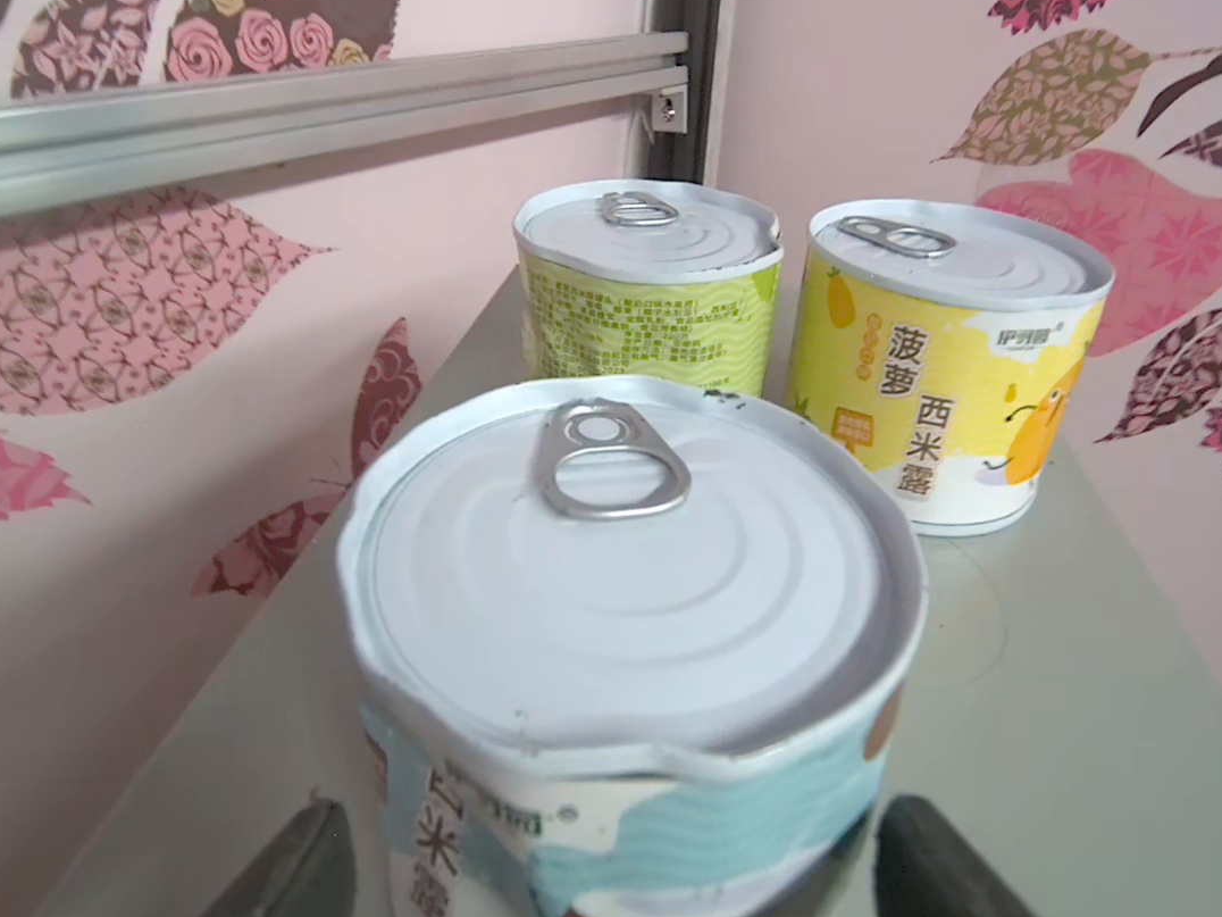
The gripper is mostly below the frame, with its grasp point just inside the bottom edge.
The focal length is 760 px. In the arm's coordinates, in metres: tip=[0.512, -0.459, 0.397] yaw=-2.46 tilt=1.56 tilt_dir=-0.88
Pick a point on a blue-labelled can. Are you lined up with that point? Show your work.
Blue-labelled can: pixel (624, 615)
Spot straight below the gripper: (599, 853)
Error right in the picture ~ 0.002 m
Error up in the picture ~ 0.009 m
Picture right, in the arm's axes = (cos(yaw), sin(yaw)) = (cos(-2.46), sin(-2.46)) = (-0.777, -0.630)
Picture up, in the arm's axes = (-sin(yaw), cos(yaw)) = (0.630, -0.777)
Move = error right * picture right + error up * picture up = 0.002 * (-0.777, -0.630) + 0.009 * (0.630, -0.777) = (0.004, -0.008) m
Target = tip + move = (0.512, -0.459) + (0.004, -0.008) = (0.516, -0.467) m
Length of the move = sqrt(0.004**2 + (-0.008)**2) = 0.009 m
Lined up (within 0.02 m)? 0.009 < 0.02, so yes
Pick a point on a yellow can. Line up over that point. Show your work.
Yellow can: pixel (948, 368)
Spot straight below the gripper: (599, 853)
Error right in the picture ~ 0.082 m
Error up in the picture ~ 0.104 m
Picture right, in the arm's axes = (cos(yaw), sin(yaw)) = (cos(-2.46), sin(-2.46)) = (-0.777, -0.630)
Picture up, in the arm's axes = (-sin(yaw), cos(yaw)) = (0.630, -0.777)
Move = error right * picture right + error up * picture up = 0.082 * (-0.777, -0.630) + 0.104 * (0.630, -0.777) = (0.002, -0.132) m
Target = tip + move = (0.512, -0.459) + (0.002, -0.132) = (0.514, -0.591) m
Length of the move = sqrt(0.002**2 + (-0.132)**2) = 0.132 m
Lined up to begin with (within 0.02 m)? 0.132 >= 0.02, so no
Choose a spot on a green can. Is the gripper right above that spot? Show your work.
Green can: pixel (642, 294)
Spot straight below the gripper: (599, 853)
Error right in the picture ~ 0.009 m
Error up in the picture ~ 0.111 m
Picture right, in the arm's axes = (cos(yaw), sin(yaw)) = (cos(-2.46), sin(-2.46)) = (-0.777, -0.630)
Picture up, in the arm's axes = (-sin(yaw), cos(yaw)) = (0.630, -0.777)
Move = error right * picture right + error up * picture up = 0.009 * (-0.777, -0.630) + 0.111 * (0.630, -0.777) = (0.063, -0.092) m
Target = tip + move = (0.512, -0.459) + (0.063, -0.092) = (0.575, -0.551) m
Length of the move = sqrt(0.063**2 + (-0.092)**2) = 0.112 m
Lined up (within 0.02 m)? 0.112 >= 0.02, so no
